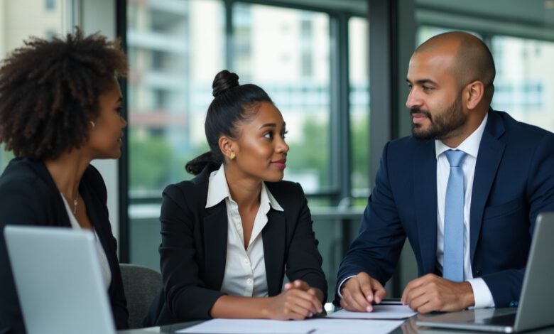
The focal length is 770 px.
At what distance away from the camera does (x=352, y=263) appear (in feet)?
8.22

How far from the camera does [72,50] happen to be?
2.05 metres

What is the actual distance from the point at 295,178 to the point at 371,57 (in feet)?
13.4

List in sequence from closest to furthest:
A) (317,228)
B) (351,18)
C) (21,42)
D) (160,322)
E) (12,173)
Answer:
(12,173)
(160,322)
(21,42)
(317,228)
(351,18)

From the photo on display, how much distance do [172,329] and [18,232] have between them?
496mm

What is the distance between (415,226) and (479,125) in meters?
0.40

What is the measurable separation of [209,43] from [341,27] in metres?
1.54

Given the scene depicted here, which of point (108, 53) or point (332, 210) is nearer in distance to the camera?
point (108, 53)

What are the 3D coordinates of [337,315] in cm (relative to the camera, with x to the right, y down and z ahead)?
(16, 39, 205)

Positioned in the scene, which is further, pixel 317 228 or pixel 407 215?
pixel 317 228

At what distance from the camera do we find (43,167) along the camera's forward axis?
6.66 feet

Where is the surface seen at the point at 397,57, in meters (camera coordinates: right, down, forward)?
(0.65, -0.59, 4.16)

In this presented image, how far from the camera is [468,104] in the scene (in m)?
2.57

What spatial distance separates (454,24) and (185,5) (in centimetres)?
349

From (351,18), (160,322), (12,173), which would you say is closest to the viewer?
(12,173)

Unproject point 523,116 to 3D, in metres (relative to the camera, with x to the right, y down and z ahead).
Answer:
(1.32, -0.27, 4.14)

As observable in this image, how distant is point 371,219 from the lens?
2.67m

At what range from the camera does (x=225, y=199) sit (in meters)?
2.46

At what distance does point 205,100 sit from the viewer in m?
7.40

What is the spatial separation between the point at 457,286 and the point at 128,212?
2.63 m

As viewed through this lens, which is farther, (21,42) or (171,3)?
(171,3)

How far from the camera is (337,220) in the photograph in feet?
21.2

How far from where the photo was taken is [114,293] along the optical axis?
223cm
